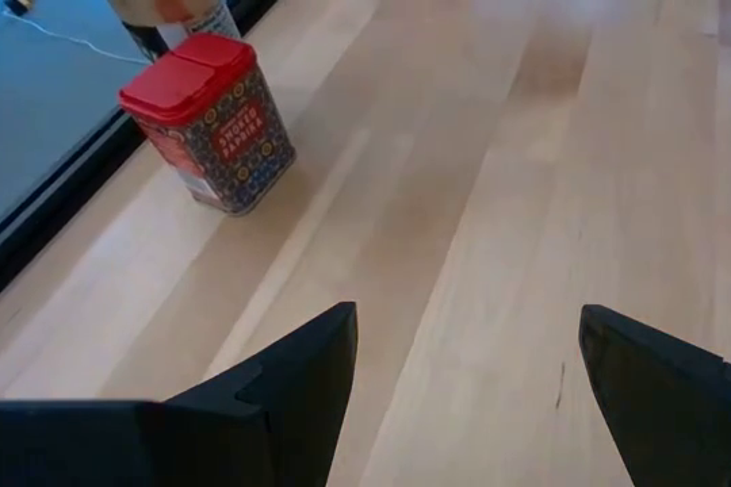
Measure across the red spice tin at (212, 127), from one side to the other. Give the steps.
Actual size ≈ 7.1 cm
Edge pixels: (168, 163), (266, 84)
Apparent size = √((266 - 168)² + (163 - 84)²) = 126 px
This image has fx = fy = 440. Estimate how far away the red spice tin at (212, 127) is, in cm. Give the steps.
Distance = focal length × actual size / apparent size = 440 × 7.1 / 126 = 24.8 cm
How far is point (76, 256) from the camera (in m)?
0.266
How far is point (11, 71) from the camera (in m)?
1.809
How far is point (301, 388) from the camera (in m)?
0.070
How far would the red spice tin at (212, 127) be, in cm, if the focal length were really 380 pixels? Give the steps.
Distance = focal length × actual size / apparent size = 380 × 7.1 / 126 = 21.4 cm
